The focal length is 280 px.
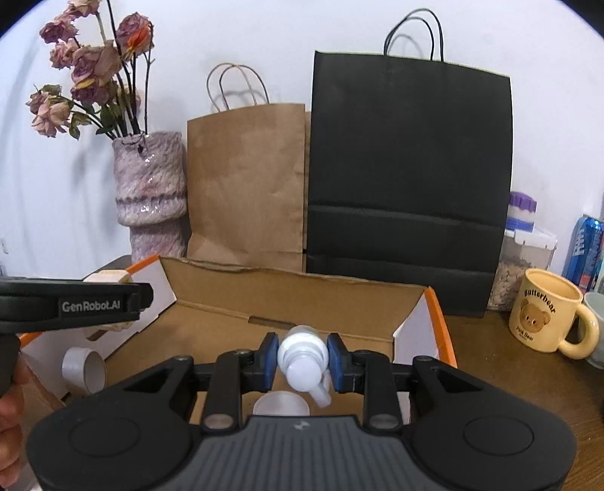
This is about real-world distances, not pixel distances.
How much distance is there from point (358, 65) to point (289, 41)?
0.178 metres

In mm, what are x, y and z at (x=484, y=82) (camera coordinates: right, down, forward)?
(216, -227, 224)

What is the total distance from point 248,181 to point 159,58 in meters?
0.361

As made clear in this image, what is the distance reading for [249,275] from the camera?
0.307 m

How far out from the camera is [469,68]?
0.731ft

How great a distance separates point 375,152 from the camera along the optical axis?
0.967 ft

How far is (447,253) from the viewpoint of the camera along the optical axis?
31.4cm

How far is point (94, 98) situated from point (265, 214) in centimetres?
32.4

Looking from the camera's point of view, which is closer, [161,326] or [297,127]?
[161,326]

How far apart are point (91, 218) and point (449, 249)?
784mm

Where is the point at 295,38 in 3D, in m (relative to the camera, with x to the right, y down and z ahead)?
(-0.012, -0.378, 0.337)

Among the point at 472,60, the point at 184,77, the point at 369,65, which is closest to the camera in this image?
the point at 369,65

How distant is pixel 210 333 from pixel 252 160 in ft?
0.792

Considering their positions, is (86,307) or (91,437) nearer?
(91,437)

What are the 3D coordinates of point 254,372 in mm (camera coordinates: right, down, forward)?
(-17, 34, 91)

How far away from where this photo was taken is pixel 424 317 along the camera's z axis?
0.233 metres

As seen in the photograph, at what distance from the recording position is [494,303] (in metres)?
0.336

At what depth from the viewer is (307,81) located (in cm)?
36.6

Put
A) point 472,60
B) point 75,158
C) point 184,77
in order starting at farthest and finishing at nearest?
point 75,158 → point 184,77 → point 472,60

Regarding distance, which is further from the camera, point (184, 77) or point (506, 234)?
point (184, 77)

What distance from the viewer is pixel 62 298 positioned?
101mm

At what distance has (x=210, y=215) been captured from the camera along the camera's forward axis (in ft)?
1.391

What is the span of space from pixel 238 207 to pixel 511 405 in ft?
1.305
